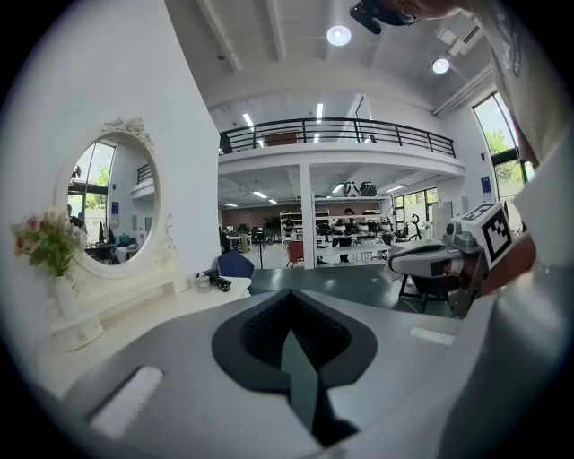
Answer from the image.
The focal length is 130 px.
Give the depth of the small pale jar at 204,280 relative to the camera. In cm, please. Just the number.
57.9

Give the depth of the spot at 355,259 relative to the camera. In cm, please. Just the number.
347.6

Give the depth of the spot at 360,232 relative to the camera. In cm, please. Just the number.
288.1

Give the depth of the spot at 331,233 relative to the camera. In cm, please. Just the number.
296.9

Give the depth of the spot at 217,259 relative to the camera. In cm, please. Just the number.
107.9

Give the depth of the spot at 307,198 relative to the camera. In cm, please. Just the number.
281.5

